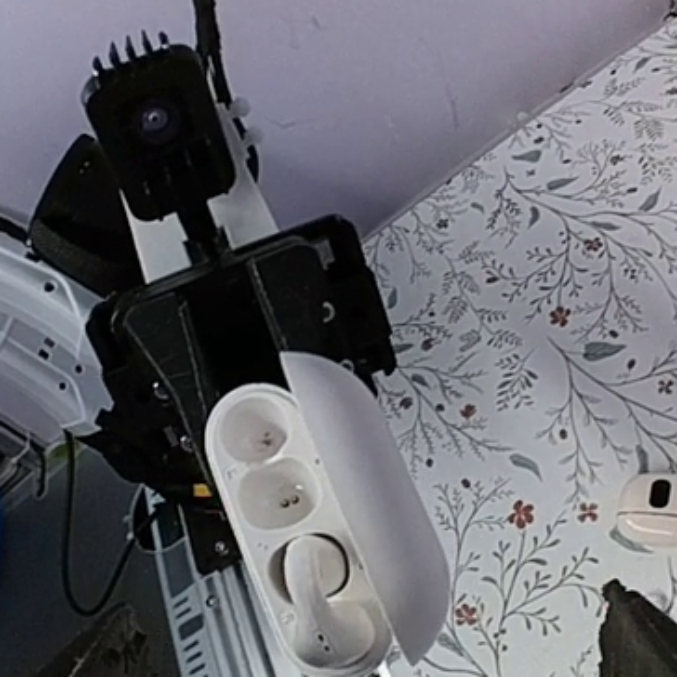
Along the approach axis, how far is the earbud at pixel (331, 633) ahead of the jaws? 0.4 inches
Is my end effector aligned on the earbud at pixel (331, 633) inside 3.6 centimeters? Yep
